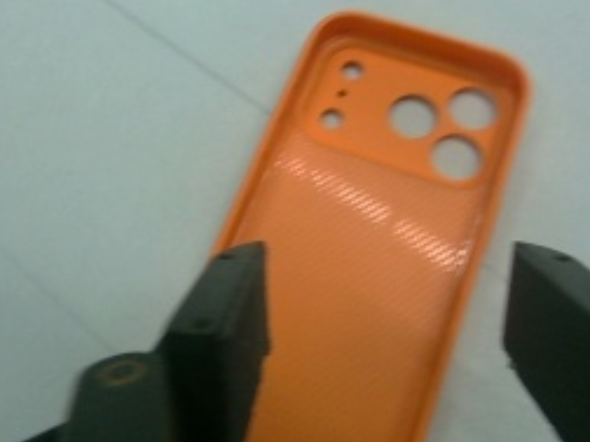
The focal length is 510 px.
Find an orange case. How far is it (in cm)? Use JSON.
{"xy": [371, 228], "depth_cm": 16.4}
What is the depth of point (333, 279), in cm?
15.9
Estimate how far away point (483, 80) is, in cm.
17.9
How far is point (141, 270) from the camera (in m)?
0.163
